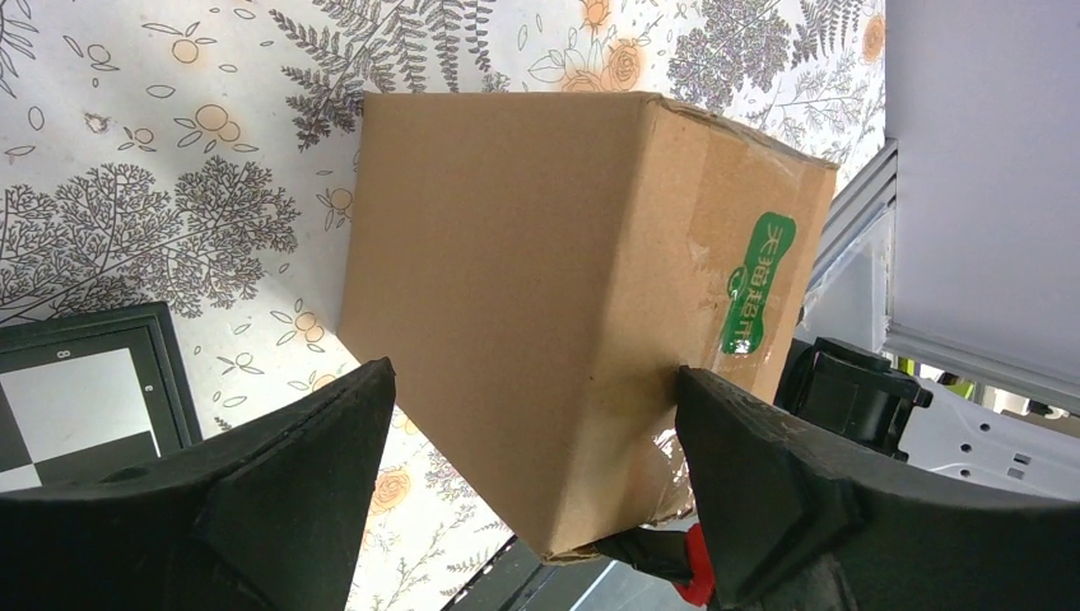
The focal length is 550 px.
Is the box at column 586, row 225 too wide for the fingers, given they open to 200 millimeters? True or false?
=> False.
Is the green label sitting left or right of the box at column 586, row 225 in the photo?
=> right
